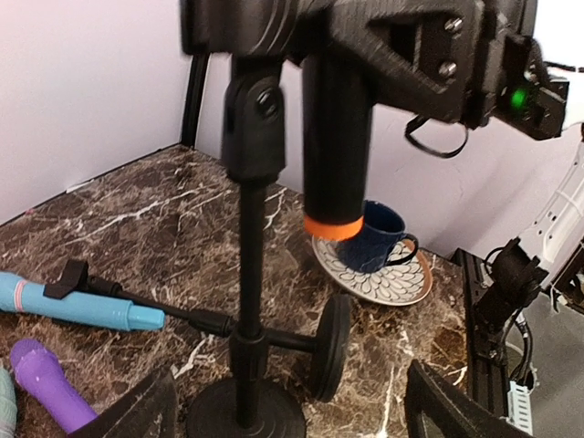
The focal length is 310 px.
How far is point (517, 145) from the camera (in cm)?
49.4
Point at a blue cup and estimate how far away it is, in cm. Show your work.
Position in the image: (363, 253)
Edges: (362, 272), (399, 216)
Apparent size = sqrt((399 - 362)^2 + (272 - 216)^2) = 67 px
Physical size ≈ 10.6 cm
Distance from the camera = focal length * physical size / apparent size = 310 * 10.6 / 67 = 49.0 cm
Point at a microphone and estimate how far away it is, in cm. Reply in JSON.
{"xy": [39, 373], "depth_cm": 19.1}
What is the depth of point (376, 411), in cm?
29.0
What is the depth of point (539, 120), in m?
0.18
